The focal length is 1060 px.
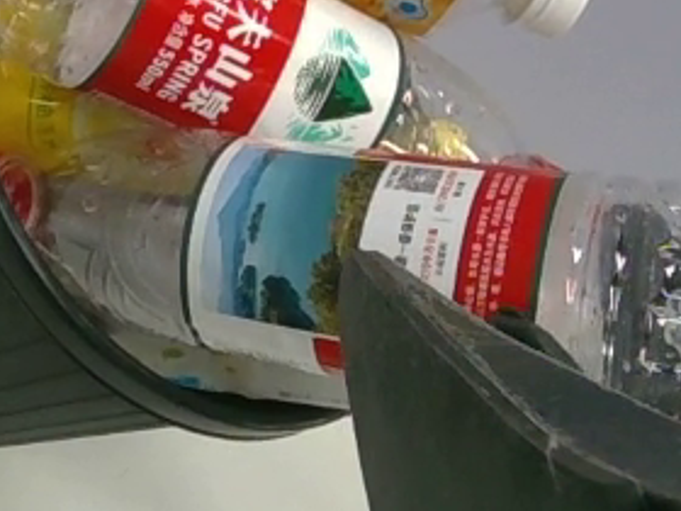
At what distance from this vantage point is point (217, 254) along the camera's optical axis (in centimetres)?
29.3

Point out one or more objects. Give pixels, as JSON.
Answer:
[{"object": "clear blue-and-white-label bottle", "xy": [385, 246]}, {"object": "crinkly clear red-label bottle", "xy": [203, 27]}]

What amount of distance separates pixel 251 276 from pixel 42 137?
0.09 meters

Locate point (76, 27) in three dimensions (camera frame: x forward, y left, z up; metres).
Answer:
(0.297, 0.077, 0.066)

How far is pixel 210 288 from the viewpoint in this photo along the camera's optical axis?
29.6 cm

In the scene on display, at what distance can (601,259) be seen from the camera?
261mm

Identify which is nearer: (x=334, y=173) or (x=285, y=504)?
(x=334, y=173)

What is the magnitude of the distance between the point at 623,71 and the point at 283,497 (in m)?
0.36

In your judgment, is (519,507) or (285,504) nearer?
(519,507)

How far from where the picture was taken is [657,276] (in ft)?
0.86

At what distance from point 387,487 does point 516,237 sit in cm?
14.5

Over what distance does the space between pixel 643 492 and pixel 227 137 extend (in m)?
0.25

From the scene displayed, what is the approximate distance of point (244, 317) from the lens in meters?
0.29

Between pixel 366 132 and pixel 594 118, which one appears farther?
pixel 594 118

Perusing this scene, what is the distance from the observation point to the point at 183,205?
0.984 feet

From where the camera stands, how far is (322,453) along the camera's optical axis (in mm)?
770

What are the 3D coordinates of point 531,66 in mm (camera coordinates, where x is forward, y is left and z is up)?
(751, -127, 130)

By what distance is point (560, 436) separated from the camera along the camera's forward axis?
8.6 centimetres
